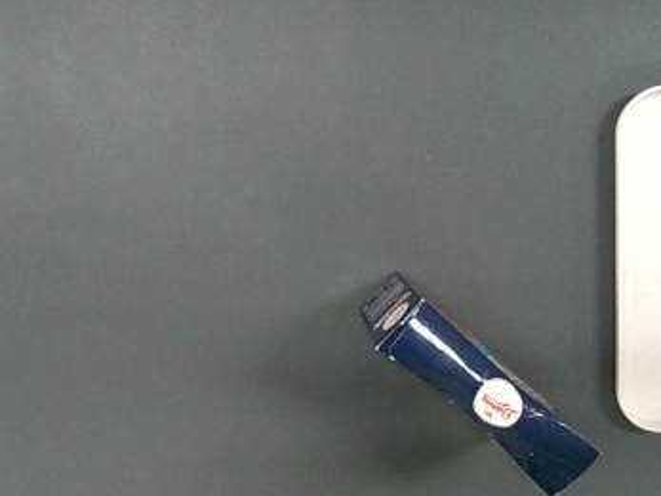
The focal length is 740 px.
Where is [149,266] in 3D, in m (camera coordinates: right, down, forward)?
(-0.139, 0.014, 0.555)

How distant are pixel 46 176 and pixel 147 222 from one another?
83 mm

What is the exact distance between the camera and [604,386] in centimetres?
59.9

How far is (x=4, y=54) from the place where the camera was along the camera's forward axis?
0.53m

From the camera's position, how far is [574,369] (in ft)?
1.95

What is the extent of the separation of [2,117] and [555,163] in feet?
1.35

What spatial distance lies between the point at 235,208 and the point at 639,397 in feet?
1.11

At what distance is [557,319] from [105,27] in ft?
1.33

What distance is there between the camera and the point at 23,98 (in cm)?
53.1

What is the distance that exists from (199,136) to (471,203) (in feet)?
0.69

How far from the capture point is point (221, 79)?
54.1cm

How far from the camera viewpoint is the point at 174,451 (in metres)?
0.57

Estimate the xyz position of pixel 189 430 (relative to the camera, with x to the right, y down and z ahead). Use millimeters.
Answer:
(-112, 145, 574)

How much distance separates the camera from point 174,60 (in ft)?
1.76

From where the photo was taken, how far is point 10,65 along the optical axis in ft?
1.73

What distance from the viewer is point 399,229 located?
56.7 cm

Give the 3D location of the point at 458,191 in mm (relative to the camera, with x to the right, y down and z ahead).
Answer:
(94, -42, 567)

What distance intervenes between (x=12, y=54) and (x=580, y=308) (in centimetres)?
46.9
